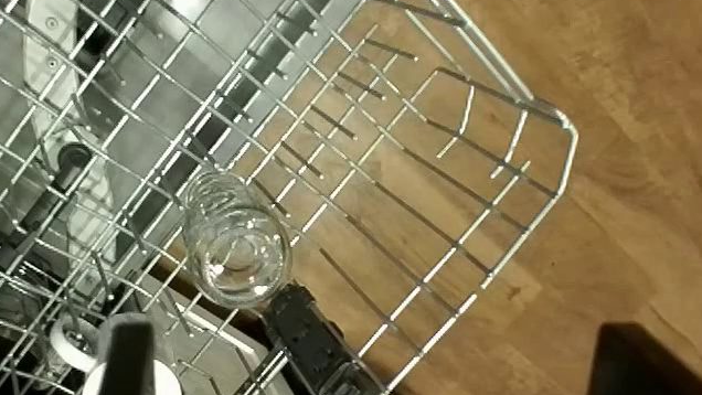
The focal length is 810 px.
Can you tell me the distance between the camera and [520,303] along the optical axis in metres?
1.789

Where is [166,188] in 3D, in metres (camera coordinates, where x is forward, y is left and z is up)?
(0.685, 0.159, 0.009)

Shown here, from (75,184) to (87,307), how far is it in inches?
4.53

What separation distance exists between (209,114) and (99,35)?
0.359 feet

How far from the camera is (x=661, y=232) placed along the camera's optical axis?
186.8cm

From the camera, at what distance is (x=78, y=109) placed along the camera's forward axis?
24.34 inches

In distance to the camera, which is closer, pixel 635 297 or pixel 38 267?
pixel 38 267

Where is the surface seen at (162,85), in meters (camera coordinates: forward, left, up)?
(0.680, 0.159, 0.095)

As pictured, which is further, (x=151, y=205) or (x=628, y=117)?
(x=628, y=117)

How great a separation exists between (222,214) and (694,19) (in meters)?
1.359

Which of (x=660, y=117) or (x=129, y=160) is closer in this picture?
(x=129, y=160)

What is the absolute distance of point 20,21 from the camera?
573 millimetres

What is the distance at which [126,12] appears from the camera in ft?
2.168

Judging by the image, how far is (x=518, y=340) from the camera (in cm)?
182.6

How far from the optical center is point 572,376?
1931mm

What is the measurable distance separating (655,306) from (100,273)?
1.576 metres

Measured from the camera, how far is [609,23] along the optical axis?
5.303 ft
